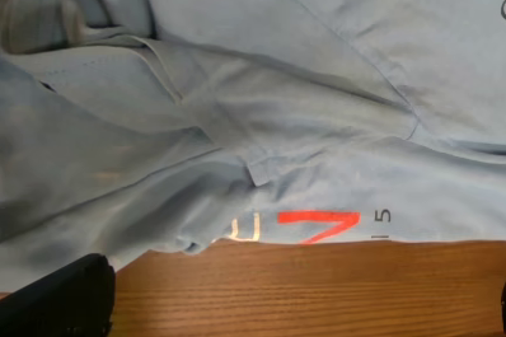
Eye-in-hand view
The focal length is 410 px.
Q1. What's the distance between the gripper's fingertips and the grey garment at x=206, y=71? Use a full sentence.
A1. The grey garment lies roughly 12.0 cm from the fingertips.

